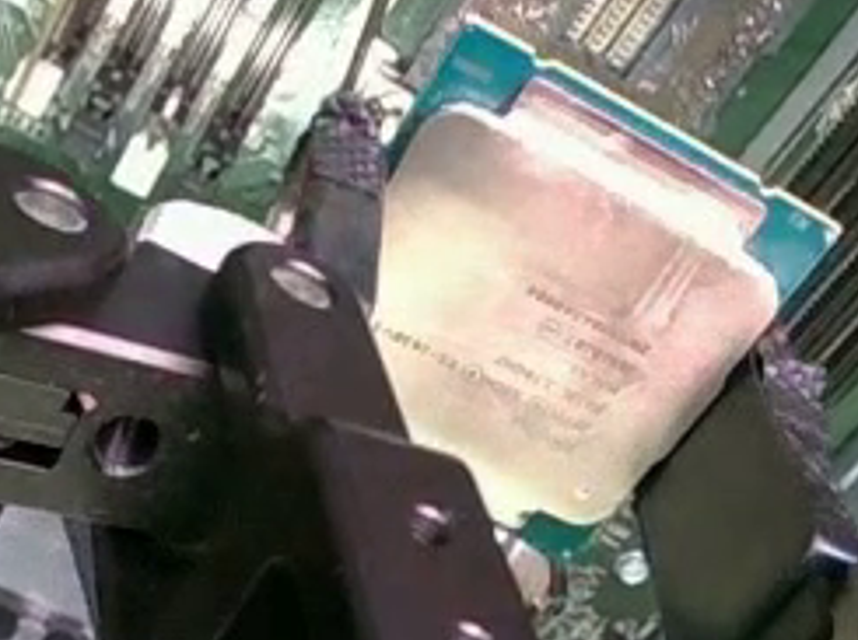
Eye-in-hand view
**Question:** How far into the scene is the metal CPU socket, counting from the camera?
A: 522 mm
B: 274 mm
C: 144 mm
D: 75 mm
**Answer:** C

